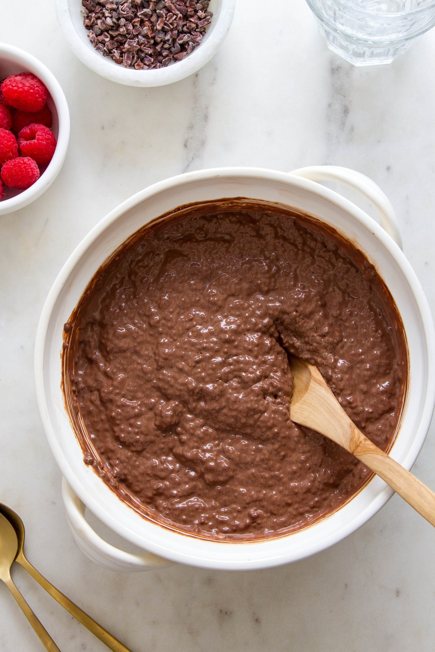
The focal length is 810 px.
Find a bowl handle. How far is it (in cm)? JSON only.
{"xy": [360, 188], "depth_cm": 42.2}
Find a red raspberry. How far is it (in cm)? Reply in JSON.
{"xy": [37, 143], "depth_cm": 45.8}
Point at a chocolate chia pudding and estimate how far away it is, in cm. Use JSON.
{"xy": [229, 367], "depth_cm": 43.3}
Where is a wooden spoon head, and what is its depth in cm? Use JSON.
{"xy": [317, 404], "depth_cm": 42.5}
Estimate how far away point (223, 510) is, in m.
0.441
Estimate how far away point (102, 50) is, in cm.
46.6
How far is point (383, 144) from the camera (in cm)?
48.2
